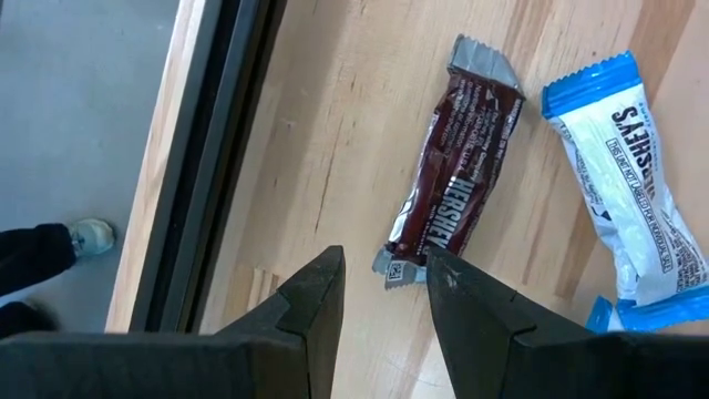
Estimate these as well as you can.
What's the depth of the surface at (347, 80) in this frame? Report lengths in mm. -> 138
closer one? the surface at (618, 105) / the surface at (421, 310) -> surface at (618, 105)
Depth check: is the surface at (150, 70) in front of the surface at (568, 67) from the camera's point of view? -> nope
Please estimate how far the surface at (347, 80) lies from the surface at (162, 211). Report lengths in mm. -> 85
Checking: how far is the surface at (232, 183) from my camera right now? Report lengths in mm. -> 144
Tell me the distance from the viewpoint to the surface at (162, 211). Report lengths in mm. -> 133
